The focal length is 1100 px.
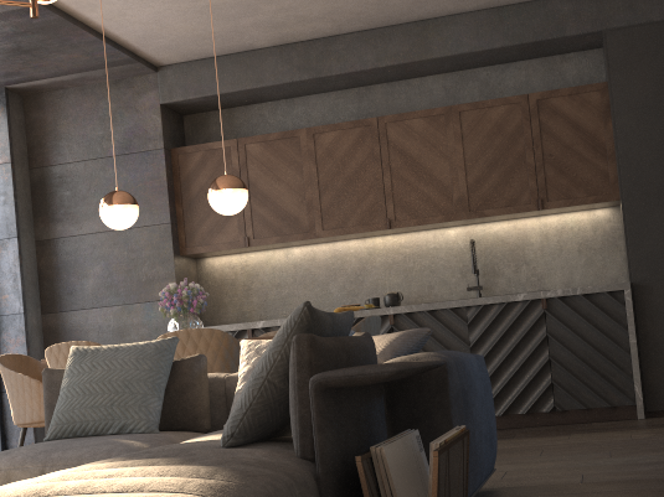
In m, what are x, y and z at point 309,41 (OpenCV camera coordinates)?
(-0.17, -1.57, 8.46)

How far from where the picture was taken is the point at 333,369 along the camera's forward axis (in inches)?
122

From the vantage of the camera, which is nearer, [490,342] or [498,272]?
[490,342]

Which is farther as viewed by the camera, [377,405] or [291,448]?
[377,405]

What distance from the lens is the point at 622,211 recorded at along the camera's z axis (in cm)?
780

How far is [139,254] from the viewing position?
28.4ft

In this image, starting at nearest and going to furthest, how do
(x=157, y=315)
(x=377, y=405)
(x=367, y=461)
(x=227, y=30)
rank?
(x=367, y=461) → (x=377, y=405) → (x=227, y=30) → (x=157, y=315)

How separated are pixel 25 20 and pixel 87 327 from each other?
2.62 m

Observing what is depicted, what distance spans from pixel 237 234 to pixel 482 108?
6.92 ft

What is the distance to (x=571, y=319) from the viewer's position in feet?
25.4

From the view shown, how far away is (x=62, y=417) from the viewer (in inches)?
180

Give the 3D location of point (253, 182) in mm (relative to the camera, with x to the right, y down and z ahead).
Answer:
(-615, -512, 8635)

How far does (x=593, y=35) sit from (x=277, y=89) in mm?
2408

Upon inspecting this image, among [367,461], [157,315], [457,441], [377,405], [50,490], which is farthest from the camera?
[157,315]

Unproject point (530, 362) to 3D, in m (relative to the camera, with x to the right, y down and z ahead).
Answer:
(1.41, 0.81, 7.80)

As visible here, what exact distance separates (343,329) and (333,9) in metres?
4.72

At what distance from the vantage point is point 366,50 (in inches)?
329

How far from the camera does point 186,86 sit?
868 cm

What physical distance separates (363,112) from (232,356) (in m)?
3.69

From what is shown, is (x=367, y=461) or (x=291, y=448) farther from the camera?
(x=291, y=448)

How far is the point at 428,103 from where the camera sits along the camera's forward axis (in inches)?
342

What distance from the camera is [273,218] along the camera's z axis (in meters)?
8.57

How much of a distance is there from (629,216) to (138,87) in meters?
3.91
